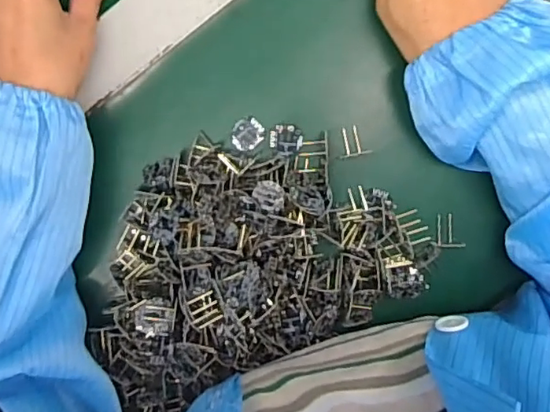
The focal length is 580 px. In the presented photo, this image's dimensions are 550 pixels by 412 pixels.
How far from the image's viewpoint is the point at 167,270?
0.417 meters

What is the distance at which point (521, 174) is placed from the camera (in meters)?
0.365

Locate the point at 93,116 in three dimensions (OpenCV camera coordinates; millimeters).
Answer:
(-133, -65, 423)

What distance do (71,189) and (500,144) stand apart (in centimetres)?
27.3

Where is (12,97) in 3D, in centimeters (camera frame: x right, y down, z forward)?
(-16.1, -6.6, 35.4)

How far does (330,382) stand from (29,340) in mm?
196

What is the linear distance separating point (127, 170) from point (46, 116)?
3.34 inches

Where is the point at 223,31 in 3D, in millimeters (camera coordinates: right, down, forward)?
(-37, -125, 414)

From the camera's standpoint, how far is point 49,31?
1.189 feet

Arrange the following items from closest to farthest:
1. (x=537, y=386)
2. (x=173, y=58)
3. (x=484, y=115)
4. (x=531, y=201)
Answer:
1. (x=537, y=386)
2. (x=484, y=115)
3. (x=531, y=201)
4. (x=173, y=58)

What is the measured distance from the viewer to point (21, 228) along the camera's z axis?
1.149 ft

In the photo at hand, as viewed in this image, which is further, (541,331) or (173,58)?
(173,58)

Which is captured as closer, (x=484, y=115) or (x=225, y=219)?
(x=484, y=115)

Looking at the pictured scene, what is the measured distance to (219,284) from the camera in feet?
1.334

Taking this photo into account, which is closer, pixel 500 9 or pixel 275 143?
pixel 500 9

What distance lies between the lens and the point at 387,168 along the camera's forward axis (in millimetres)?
425

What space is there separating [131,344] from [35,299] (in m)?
0.086

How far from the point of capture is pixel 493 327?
351mm

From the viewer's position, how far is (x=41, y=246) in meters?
0.363

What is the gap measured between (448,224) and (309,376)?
0.505ft

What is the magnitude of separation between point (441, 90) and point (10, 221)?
0.276m

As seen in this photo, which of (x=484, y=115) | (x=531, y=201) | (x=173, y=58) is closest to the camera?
(x=484, y=115)

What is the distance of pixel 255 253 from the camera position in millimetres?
405
